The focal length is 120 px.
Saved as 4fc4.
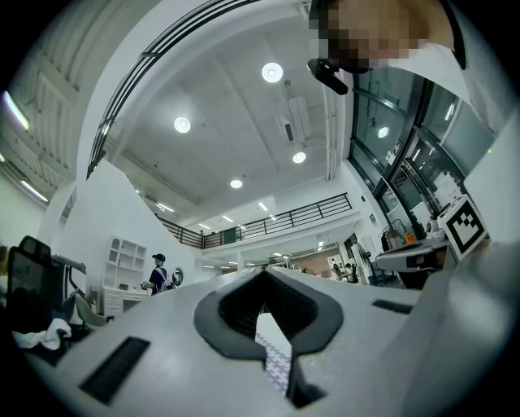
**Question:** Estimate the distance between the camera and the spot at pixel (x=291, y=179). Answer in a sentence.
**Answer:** The distance from the camera to the spot at pixel (x=291, y=179) is 5.81 meters.

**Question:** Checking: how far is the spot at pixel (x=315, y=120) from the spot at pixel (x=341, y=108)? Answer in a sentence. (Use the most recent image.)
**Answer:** distance from the spot at pixel (x=315, y=120) to the spot at pixel (x=341, y=108) is roughly 1.03 meters

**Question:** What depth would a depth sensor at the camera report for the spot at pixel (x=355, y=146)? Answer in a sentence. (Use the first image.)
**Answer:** In camera coordinates, the spot at pixel (x=355, y=146) has a depth of 3.79 meters.

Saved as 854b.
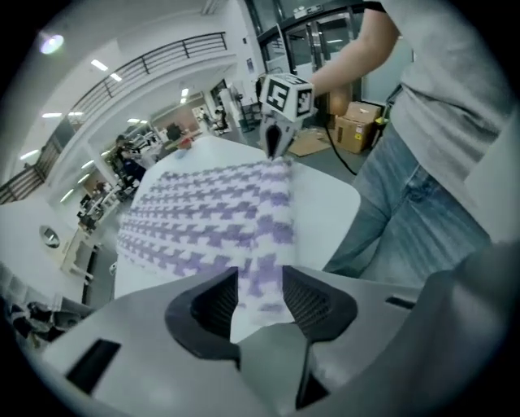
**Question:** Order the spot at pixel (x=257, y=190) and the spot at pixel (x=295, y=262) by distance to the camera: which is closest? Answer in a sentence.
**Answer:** Between the spot at pixel (x=295, y=262) and the spot at pixel (x=257, y=190), the nearer to the camera turns out to be the spot at pixel (x=295, y=262).

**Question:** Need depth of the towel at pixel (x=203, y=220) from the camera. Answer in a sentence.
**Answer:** From the lens, the towel at pixel (x=203, y=220) is about 0.24 meters away.

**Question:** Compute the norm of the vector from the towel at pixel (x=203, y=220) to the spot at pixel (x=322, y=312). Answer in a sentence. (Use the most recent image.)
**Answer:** The straight-line distance between the towel at pixel (x=203, y=220) and the spot at pixel (x=322, y=312) is 0.24 meters.

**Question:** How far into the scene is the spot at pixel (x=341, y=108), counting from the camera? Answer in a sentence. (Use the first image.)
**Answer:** The spot at pixel (x=341, y=108) has a depth from the camera of 2.82 meters.

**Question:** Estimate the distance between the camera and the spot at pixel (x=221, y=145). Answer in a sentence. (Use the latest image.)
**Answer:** Along the camera's viewing axis, the spot at pixel (x=221, y=145) is 0.52 meters out.

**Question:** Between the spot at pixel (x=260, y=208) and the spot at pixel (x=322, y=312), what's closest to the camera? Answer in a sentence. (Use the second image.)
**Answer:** From the camera's viewpoint, the closer of the spot at pixel (x=260, y=208) and the spot at pixel (x=322, y=312) is the spot at pixel (x=322, y=312).

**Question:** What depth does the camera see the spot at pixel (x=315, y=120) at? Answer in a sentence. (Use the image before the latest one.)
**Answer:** The spot at pixel (x=315, y=120) lies at roughly 3.69 meters from the camera.

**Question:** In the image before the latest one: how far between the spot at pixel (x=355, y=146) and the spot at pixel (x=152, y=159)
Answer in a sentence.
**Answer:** From the spot at pixel (x=355, y=146) to the spot at pixel (x=152, y=159) it is 8.29 meters.

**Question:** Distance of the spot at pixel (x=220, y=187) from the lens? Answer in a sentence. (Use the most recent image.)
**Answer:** The distance between the lens and the spot at pixel (x=220, y=187) is 0.30 meters.

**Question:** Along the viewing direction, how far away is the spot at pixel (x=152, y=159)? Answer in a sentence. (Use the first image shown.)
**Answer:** The camera sees the spot at pixel (x=152, y=159) at a depth of 4.02 meters.

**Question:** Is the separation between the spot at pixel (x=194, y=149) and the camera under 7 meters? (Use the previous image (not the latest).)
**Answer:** yes

